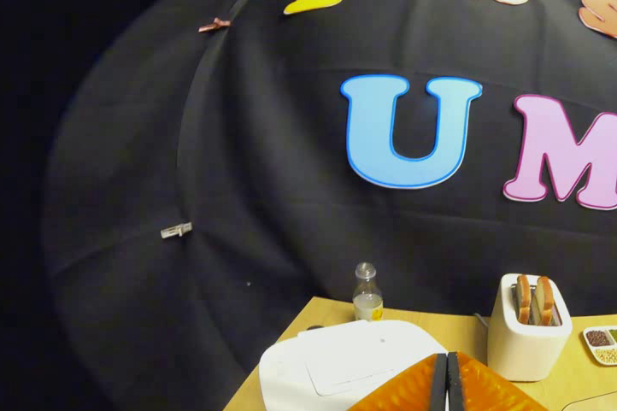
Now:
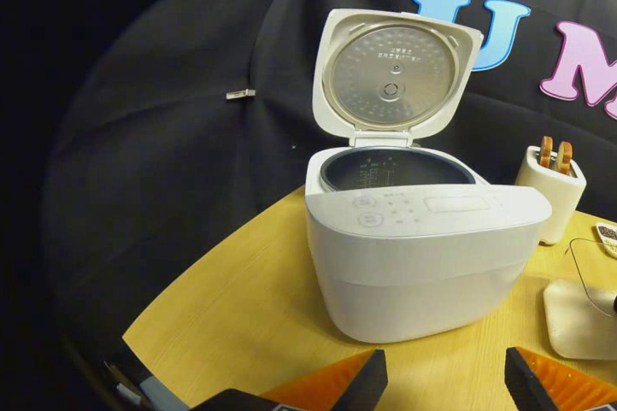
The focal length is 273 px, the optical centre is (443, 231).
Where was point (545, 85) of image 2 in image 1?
[509, 188]
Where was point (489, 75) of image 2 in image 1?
[444, 188]
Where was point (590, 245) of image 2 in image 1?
[580, 359]
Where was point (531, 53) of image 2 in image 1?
[487, 147]
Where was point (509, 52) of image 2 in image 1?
[464, 153]
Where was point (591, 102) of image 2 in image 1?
[562, 196]
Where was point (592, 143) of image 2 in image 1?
[567, 241]
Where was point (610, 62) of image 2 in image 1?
[578, 139]
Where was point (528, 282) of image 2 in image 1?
out of view
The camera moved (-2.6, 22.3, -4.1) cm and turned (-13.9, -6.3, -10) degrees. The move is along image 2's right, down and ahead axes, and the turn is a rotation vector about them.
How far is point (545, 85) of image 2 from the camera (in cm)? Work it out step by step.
In image 1: (509, 188)
Lens distortion: too large to triangulate
Depth by eye ≈ 60.5 cm
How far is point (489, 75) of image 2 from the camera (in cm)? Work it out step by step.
In image 1: (444, 188)
Lens distortion: too large to triangulate
Depth by eye ≈ 61.9 cm
